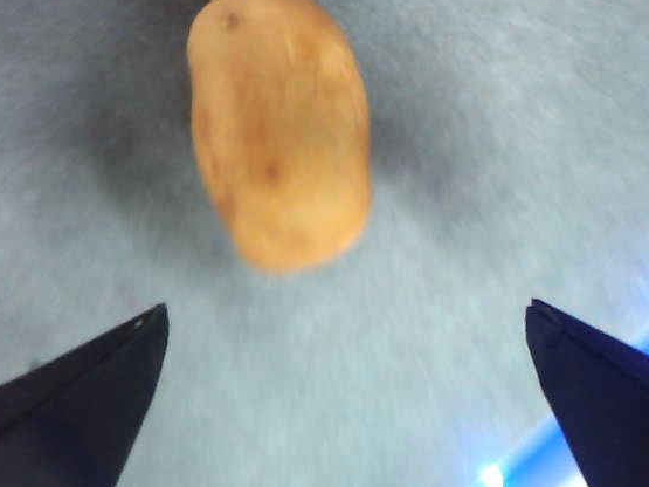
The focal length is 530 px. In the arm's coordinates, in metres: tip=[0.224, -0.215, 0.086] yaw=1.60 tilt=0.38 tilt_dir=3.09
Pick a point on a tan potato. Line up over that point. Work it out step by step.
Tan potato: at (278, 95)
Spot straight below the gripper: (342, 283)
Offset right in the image: about -0.020 m
Offset up in the image: about 0.063 m
Image right, in the arm's axes = (cos(yaw), sin(yaw)) = (cos(1.60), sin(1.60)) = (-0.029, 1.000)
Image up, in the arm's axes = (-sin(yaw), cos(yaw)) = (-1.000, -0.029)
Move = offset right * image right + offset up * image up = -0.020 * (-0.029, 1.000) + 0.063 * (-1.000, -0.029) = (-0.062, -0.022) m
New position = tip + move = (0.224, -0.215) + (-0.062, -0.022) = (0.162, -0.237) m
Length of the move = sqrt((-0.062)^2 + (-0.022)^2) = 0.066 m
Already lined up (within 0.02 m)? 0.066 >= 0.02, so no
